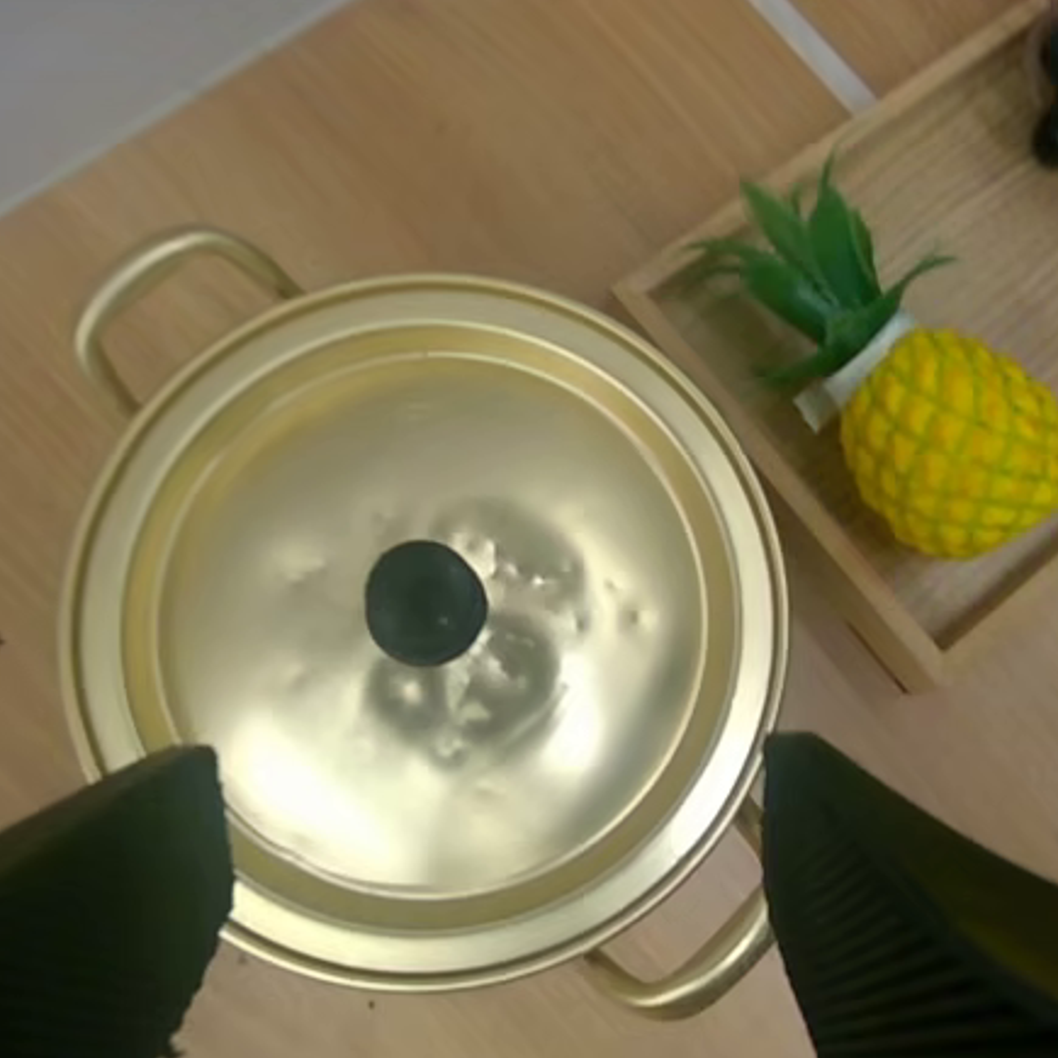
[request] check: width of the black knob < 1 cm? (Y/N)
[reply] N
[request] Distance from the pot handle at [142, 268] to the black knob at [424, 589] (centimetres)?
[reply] Roughly 10.2 cm
